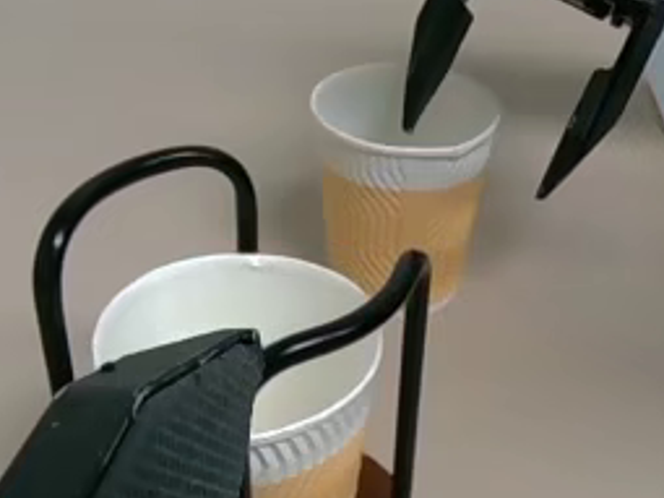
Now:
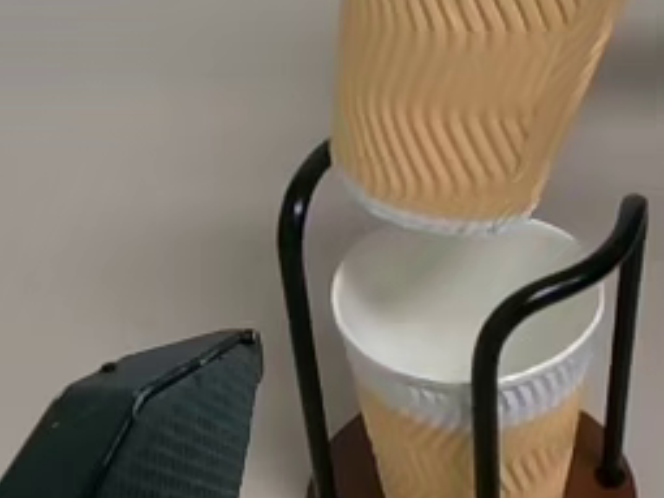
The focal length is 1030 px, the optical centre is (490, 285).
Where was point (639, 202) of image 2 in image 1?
[417, 256]
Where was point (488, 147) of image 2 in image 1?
moved
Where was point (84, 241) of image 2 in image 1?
out of view
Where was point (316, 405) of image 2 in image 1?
hidden
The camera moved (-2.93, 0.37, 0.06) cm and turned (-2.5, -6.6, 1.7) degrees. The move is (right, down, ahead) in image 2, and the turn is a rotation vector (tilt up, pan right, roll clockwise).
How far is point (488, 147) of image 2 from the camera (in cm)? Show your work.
In image 1: it moved, so can't triangulate
Estimated depth: about 23.8 cm
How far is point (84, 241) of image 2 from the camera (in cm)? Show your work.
In image 1: out of view, so can't triangulate
Estimated depth: about 43.2 cm
